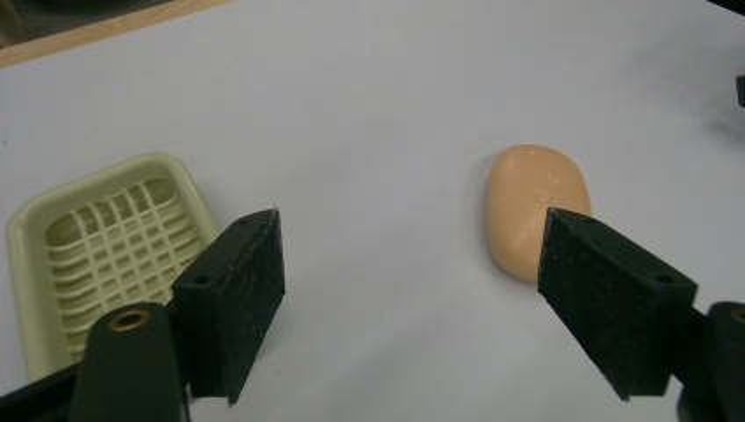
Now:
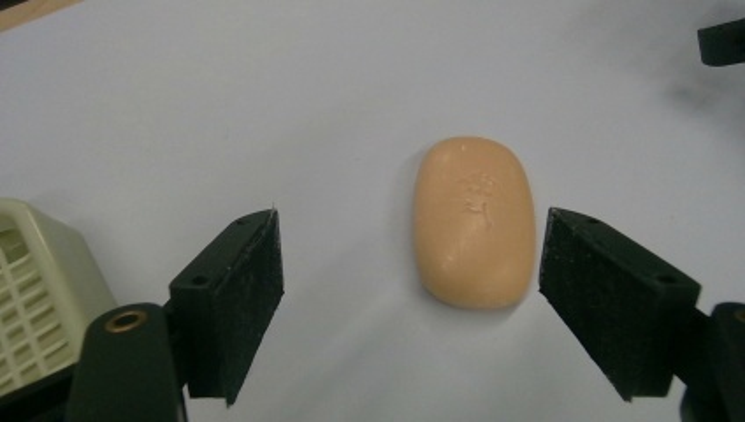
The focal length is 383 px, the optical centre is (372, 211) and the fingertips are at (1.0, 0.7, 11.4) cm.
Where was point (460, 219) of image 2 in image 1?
[531, 206]
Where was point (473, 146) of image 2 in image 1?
[540, 152]
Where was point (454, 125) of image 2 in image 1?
[518, 138]
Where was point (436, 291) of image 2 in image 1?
[507, 265]
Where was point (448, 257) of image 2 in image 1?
[520, 236]
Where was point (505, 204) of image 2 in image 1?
[567, 199]
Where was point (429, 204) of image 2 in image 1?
[504, 194]
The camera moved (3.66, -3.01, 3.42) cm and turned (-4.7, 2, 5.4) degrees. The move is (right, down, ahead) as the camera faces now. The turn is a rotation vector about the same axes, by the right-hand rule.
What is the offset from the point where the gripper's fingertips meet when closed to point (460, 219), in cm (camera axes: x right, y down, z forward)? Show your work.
Same point in image 1: (531, 206)
Lens distortion: small
With the camera's turn undone = (531, 206) rotated by (4.7, -2, -5.4) degrees = (514, 161)
Shift in y = 161 - 219 = -58 px
Pixels from centre = 161 - 211 = -50 px
Depth = (focal length · move down - pixels from centre · move ahead) / shift = (383 · (-3.01) - (-50) · 3.42) / (-58) = (-1152.83 - (-171)) / (-58) = -981.83 / (-58) = 16.9 cm
Right of the camera = (x - centre x) · depth / focal length = (460 - 372) · 16.9 / 383 = 3.9 cm
Down from the camera = (y - centre y) · depth / focal length = (219 - 211) · 16.9 / 383 = 0.4 cm
From the fingertips = (right, down, depth) - fingertips = (3.9, 0.4, 16.9) - (1.0, 0.7, 11.4) = (2.9, -0.3, 5.5) cm
Between the fingers? no
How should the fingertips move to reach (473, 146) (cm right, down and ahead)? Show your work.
Same point in image 1: (540, 152)
Lens distortion: small
With the camera's turn undone = (540, 152) rotated by (4.7, -2, -5.4) degrees = (519, 105)
Shift in x = 519 - 473 = 46 px
Pixels from centre = 519 - 372 = 147 px
Depth = (focal length · move right - pixels from centre · move ahead) / shift = (383 · 3.66 - 147 · 3.42) / 46 = (1401.78 - 502.74) / 46 = 899.04 / 46 = 19.5 cm
Right of the camera = (x - centre x) · depth / focal length = (473 - 372) · 19.5 / 383 = 5.1 cm
Down from the camera = (y - centre y) · depth / focal length = (146 - 211) · 19.5 / 383 = -3.3 cm
From the fingertips = (right, down, depth) - fingertips = (5.1, -3.3, 19.5) - (1.0, 0.7, 11.4) = (4.1, -4.0, 8.1) cm
Between the fingers? no
